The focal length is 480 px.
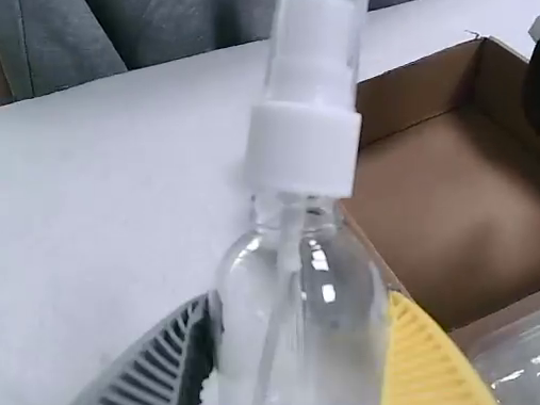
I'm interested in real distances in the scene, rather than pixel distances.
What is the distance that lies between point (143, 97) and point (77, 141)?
0.214 feet

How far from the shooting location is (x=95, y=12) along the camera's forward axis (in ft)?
1.339

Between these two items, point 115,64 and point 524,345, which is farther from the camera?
point 115,64

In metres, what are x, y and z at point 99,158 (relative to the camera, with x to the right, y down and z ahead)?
(-0.123, -0.032, 0.347)

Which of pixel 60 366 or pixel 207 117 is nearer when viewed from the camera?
pixel 60 366

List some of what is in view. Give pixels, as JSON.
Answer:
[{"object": "clear bottle", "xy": [292, 344]}]

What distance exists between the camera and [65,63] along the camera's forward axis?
0.412 meters

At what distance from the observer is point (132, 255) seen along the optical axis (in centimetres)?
29.5

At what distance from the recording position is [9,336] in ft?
0.871

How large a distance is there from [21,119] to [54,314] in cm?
19.0

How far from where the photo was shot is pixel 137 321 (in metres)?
0.267

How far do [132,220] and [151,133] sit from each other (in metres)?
0.079

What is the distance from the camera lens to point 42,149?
0.358 metres

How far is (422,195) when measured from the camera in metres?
0.317

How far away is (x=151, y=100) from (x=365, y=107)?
6.72 inches

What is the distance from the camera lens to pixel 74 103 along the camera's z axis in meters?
0.393

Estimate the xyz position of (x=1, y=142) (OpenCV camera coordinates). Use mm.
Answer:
(-207, -46, 369)

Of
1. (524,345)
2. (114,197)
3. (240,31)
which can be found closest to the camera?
(524,345)
